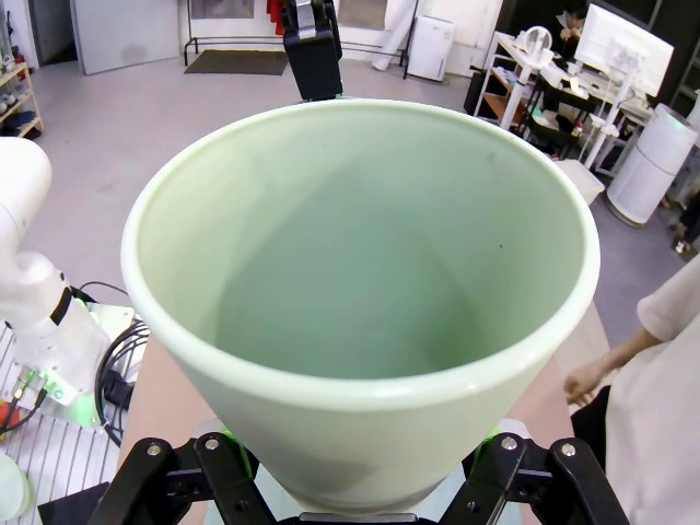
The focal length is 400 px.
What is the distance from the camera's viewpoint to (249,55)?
3.272 m

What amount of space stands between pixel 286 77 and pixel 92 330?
9.858 feet

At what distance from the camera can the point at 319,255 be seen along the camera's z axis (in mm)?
130

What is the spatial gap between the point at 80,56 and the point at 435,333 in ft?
14.075

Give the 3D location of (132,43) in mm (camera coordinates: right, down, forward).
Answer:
(-2083, -2148, 2874)

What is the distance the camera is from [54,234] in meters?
1.679

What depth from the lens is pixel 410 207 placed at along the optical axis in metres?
0.120

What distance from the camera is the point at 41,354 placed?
0.449 m

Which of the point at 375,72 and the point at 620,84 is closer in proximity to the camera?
the point at 620,84

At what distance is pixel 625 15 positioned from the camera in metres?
2.533

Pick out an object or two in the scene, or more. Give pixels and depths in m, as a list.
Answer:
- cup (361, 286): 0.138 m

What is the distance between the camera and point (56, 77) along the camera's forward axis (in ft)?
9.695

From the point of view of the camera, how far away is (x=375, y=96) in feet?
9.612

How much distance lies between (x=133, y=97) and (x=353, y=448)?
11.283 feet

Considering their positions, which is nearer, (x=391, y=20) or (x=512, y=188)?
(x=512, y=188)

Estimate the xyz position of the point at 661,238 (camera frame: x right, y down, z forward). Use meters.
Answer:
(2.262, -0.244, 2.306)

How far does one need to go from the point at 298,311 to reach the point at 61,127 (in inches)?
130.80

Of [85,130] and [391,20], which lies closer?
[85,130]
